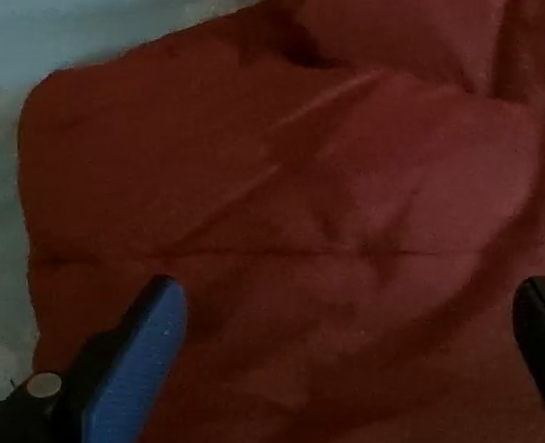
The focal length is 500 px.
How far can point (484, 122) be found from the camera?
0.170 metres

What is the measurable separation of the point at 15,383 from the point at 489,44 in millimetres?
283

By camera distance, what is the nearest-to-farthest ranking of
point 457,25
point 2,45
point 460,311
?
point 460,311, point 457,25, point 2,45

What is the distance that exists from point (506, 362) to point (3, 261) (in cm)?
21.8

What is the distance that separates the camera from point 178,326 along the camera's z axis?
0.393 ft

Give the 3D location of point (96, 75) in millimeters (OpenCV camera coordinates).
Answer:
(-75, -58, 194)

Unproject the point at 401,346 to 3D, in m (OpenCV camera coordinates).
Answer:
(0.038, 0.039, 0.145)

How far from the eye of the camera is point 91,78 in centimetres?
19.2

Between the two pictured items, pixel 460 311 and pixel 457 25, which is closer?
pixel 460 311

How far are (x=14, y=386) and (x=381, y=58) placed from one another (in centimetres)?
22.9

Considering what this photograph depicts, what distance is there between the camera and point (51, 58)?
0.252 meters

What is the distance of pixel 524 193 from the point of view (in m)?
0.162

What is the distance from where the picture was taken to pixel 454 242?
156 mm

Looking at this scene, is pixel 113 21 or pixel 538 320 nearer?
pixel 538 320

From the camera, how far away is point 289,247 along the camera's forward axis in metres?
0.153

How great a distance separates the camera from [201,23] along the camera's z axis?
0.243m

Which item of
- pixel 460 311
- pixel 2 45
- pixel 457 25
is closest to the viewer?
pixel 460 311

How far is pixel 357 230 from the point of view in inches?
5.95

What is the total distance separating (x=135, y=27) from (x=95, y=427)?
9.28 inches

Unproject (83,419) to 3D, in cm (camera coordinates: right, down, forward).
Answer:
(-3.3, 3.4, 7.6)

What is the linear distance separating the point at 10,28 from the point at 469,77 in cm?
26.4

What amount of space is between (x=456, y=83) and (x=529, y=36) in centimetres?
5.3

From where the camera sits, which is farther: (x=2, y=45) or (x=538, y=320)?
(x=2, y=45)
